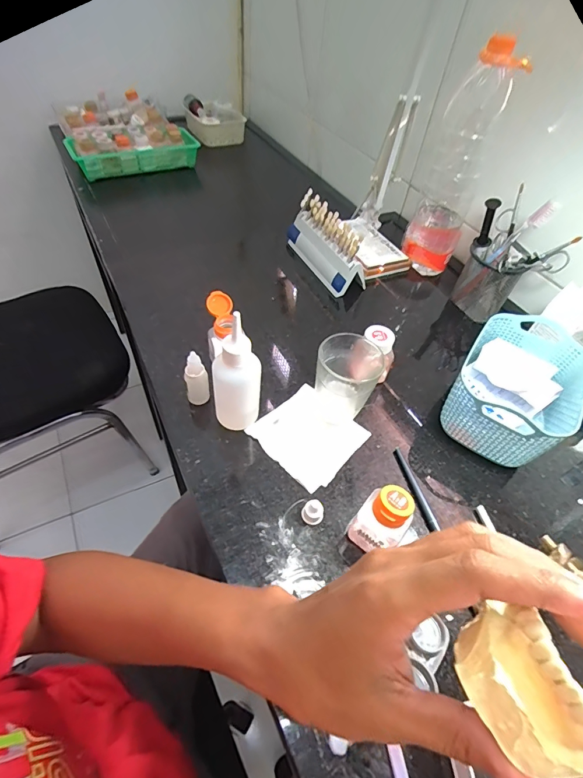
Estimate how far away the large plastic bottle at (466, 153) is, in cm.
60.0
